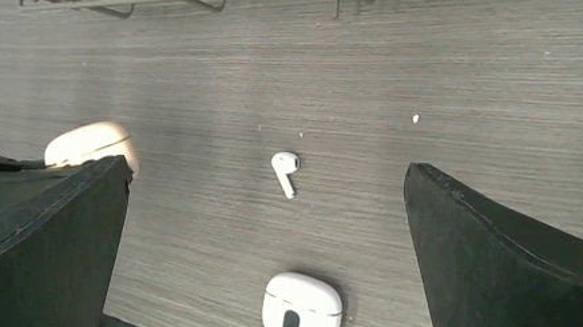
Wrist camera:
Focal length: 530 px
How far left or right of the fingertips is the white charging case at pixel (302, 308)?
right 0.021 m
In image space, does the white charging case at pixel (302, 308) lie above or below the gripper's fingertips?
below
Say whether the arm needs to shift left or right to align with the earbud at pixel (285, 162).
right
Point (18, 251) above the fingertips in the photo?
no
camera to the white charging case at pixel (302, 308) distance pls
0.325 m
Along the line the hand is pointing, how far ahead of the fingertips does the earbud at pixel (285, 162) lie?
0.121 m
